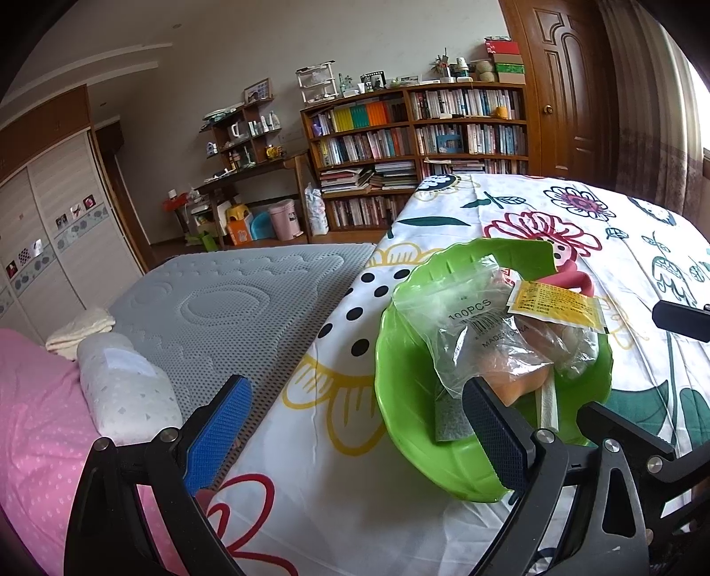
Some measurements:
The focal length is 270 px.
Of pixel (241, 209) and pixel (354, 254), the camera is farther from pixel (241, 209).
The camera sees pixel (327, 145) at a depth of 6.1 ft.
Comparing pixel (518, 369) and pixel (229, 103), the smaller distance from the camera belongs to pixel (518, 369).
Relative to the camera, pixel (259, 212) sits at a depth of 8.3 ft.
The camera sees pixel (577, 230) at a depth of 1.0 ft.
Measured point to point, pixel (241, 209) and pixel (518, 369) are 9.3 ft apart.
